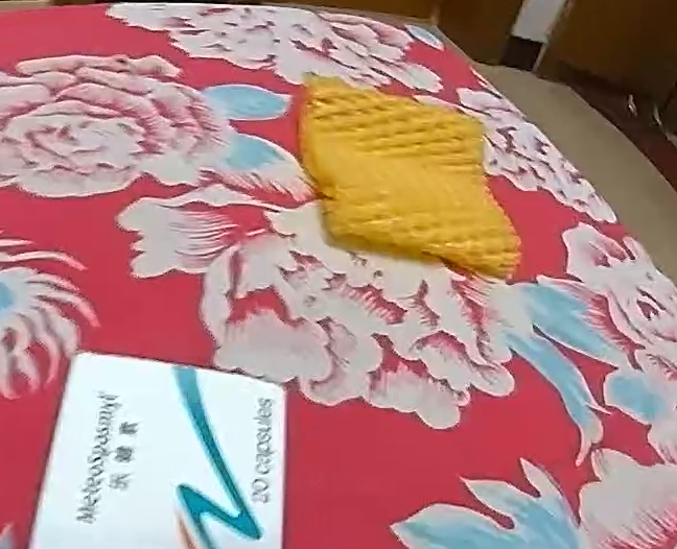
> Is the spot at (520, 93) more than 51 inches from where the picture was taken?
Yes.
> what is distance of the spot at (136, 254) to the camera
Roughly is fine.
7 inches.
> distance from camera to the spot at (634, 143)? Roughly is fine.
86 inches.
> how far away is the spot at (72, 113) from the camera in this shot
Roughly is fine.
9 inches.
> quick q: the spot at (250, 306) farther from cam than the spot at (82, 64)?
No.
